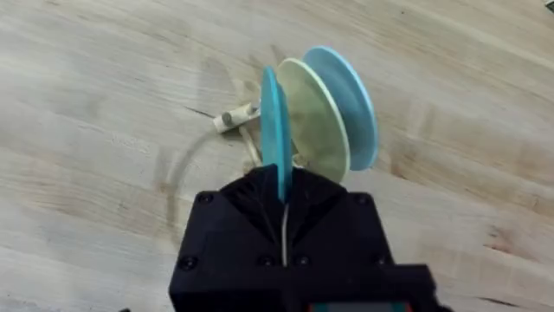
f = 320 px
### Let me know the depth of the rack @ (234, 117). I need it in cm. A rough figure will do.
Estimated at 31cm.

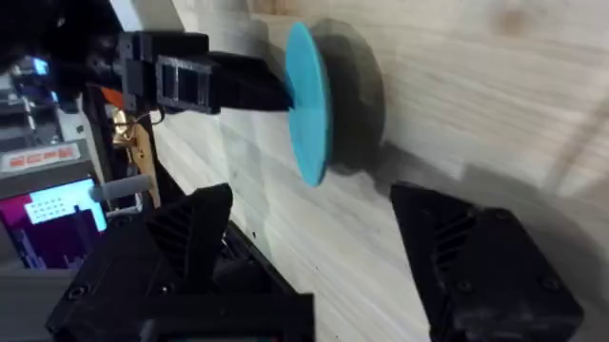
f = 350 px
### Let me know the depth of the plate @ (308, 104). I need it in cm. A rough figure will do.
Estimated at 25cm.

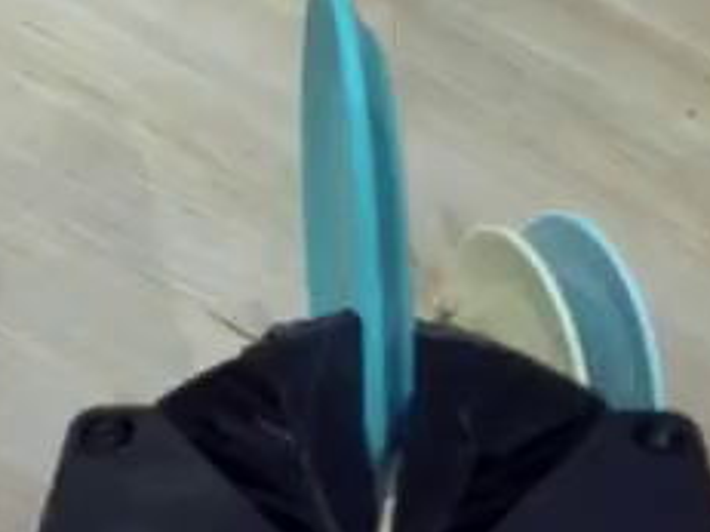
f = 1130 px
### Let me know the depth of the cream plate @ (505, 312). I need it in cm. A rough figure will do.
Estimated at 39cm.

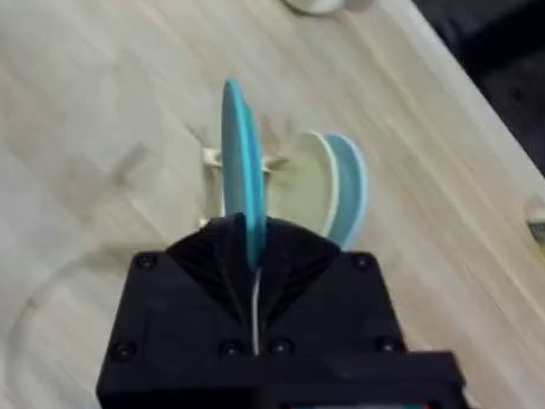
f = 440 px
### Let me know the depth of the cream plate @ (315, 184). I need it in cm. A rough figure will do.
Estimated at 36cm.

